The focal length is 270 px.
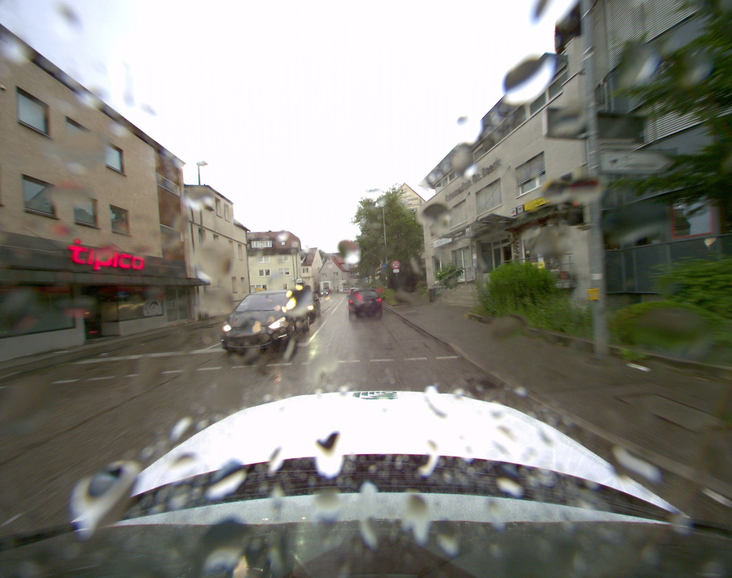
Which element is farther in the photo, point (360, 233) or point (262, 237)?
point (262, 237)

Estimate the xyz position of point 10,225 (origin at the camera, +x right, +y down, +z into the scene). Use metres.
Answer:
(-10.54, -1.78, 8.00)

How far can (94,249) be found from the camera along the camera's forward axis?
31.0ft

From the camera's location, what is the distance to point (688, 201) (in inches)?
227

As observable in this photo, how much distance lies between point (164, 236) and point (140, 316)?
4666 mm

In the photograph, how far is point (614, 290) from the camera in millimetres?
10909

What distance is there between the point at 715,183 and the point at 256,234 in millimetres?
61523

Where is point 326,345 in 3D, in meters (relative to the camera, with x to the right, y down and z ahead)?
(-1.23, 1.56, 7.45)

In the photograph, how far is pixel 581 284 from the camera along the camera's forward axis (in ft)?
35.5

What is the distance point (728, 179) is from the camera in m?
5.09

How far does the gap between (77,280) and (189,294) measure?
7938mm

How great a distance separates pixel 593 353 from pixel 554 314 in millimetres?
2377

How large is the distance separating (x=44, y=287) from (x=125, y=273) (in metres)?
2.10

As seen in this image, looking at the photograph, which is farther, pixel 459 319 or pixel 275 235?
pixel 275 235

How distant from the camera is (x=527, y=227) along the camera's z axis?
42.9 feet

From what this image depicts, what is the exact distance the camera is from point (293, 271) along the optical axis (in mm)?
54975

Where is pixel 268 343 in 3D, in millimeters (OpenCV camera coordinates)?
(-2524, 1362, 6770)

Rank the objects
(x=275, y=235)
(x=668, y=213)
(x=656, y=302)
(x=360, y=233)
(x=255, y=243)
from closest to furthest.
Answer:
(x=656, y=302) → (x=668, y=213) → (x=360, y=233) → (x=255, y=243) → (x=275, y=235)

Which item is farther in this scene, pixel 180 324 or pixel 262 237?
pixel 262 237

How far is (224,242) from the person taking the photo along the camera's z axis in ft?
70.7

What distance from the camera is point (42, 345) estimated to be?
28.1 feet

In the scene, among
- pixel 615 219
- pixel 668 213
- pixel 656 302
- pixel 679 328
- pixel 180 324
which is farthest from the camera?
pixel 180 324

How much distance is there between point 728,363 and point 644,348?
47.3 inches
